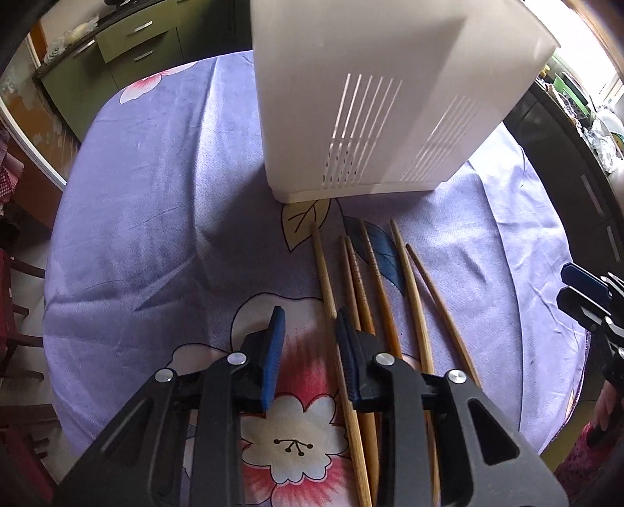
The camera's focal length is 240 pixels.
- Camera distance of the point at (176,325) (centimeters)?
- ~12.4 centimeters
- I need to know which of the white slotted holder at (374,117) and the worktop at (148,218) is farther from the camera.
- the worktop
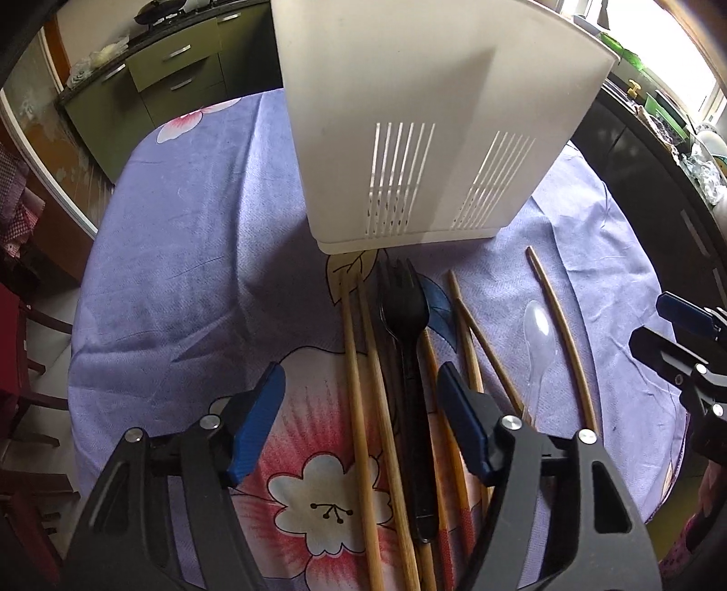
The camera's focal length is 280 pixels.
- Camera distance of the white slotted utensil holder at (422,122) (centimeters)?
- ~8.9 centimeters
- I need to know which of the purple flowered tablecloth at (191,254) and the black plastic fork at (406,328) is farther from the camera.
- the purple flowered tablecloth
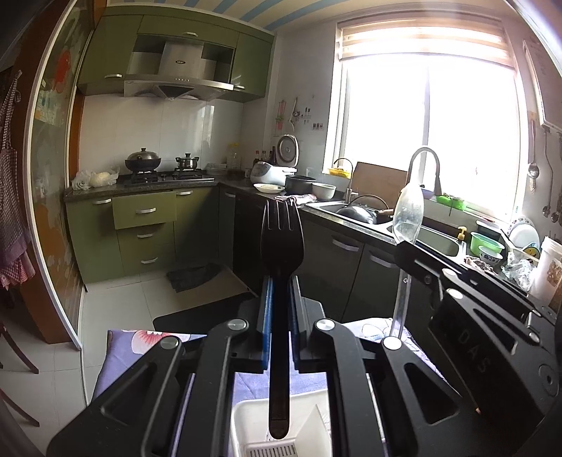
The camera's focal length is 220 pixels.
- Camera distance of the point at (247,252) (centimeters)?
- ~153.2 centimeters
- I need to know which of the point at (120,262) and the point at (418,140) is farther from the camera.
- the point at (120,262)
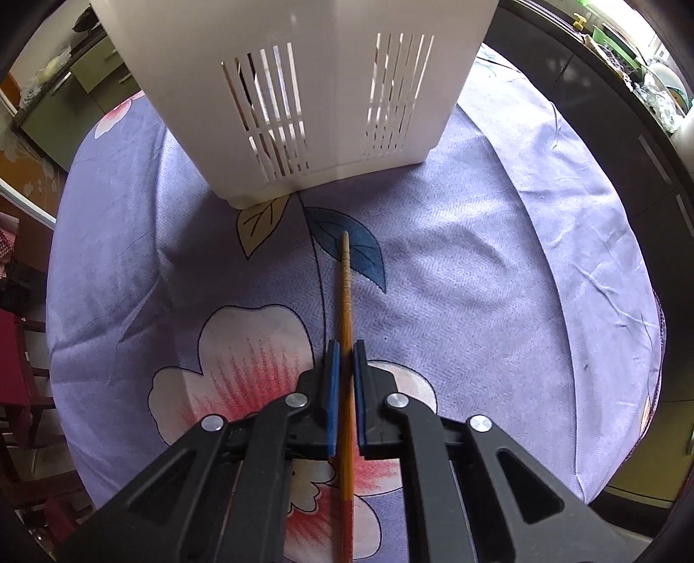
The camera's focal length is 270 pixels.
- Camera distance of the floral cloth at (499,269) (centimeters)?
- ~14.1 centimeters
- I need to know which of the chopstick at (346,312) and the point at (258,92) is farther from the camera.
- the chopstick at (346,312)
